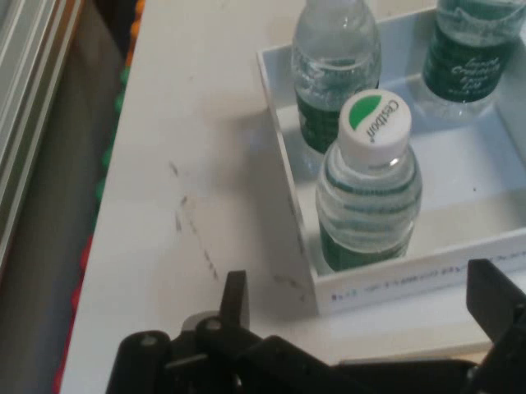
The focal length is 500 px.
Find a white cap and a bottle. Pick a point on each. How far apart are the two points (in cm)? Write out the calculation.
White cap: pixel (375, 116), depth ≈ 22.4 cm
Bottle: pixel (370, 182), depth ≈ 24.6 cm
Difference in the image plane ≈ 2.9 cm
Depth difference = 24.6 - 22.4 = 2.2 cm
Total distance = sqrt(difference in the image plane^2 + depth difference^2) = sqrt(2.9^2 + 2.2^2) = 3.6 cm
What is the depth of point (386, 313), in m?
0.37
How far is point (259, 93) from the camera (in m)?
0.48
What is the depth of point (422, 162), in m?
0.42
